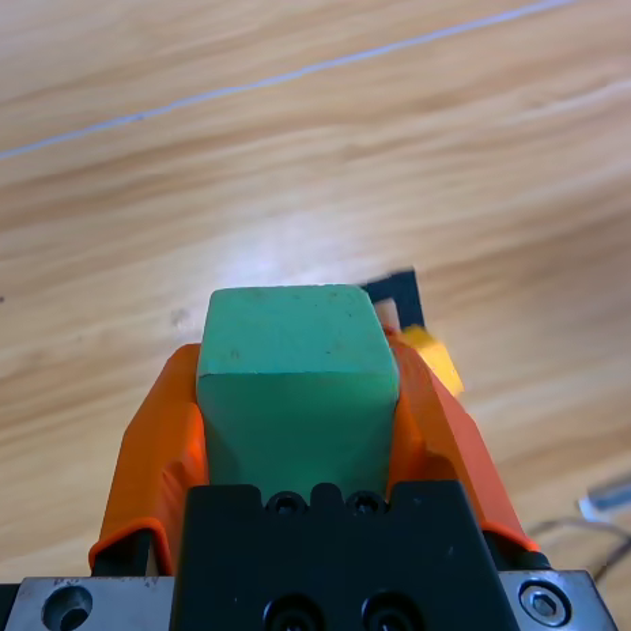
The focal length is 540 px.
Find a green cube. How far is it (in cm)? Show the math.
Position in the image: (295, 381)
Edges: (197, 395), (398, 388)
Apparent size = sqrt((398 - 197)**2 + (395 - 388)**2) = 201 px
True size ~ 4.1 cm
Distance from the camera = focal length * true size / apparent size = 540 * 4.1 / 201 = 11.0 cm
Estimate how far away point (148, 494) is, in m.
0.091
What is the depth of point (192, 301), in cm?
38.5
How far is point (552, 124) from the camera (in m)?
0.391
